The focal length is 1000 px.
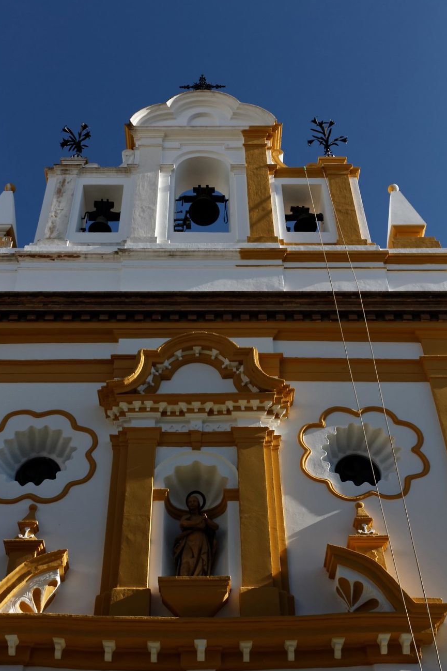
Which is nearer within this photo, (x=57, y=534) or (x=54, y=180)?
(x=57, y=534)

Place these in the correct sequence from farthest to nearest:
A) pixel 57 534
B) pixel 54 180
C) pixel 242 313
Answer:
pixel 54 180, pixel 242 313, pixel 57 534

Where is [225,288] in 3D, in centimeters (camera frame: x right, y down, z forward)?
(2, -54, 1143)

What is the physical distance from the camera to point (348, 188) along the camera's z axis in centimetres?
1308

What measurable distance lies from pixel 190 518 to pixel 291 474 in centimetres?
114

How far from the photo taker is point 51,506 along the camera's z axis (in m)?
9.17

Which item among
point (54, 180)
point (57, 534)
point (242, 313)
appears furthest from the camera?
point (54, 180)

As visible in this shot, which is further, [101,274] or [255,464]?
[101,274]

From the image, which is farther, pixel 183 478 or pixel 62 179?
pixel 62 179

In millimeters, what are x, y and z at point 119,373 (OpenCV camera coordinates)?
(-1071, 392, 10289)

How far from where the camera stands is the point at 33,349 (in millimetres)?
10739

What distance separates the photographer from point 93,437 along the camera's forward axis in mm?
9752

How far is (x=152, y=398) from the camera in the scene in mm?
9691

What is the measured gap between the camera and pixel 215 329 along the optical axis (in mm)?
10852

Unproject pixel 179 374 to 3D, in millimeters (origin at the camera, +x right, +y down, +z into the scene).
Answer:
(-454, 393, 10204)

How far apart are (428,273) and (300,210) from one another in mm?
2312

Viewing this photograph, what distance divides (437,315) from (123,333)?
3448 mm

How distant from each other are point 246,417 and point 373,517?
1548 millimetres

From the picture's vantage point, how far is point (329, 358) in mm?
10561

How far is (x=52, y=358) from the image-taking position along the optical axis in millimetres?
10601

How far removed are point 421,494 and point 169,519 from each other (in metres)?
2.34

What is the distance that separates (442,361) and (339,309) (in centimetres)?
126

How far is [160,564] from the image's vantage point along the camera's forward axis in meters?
8.55
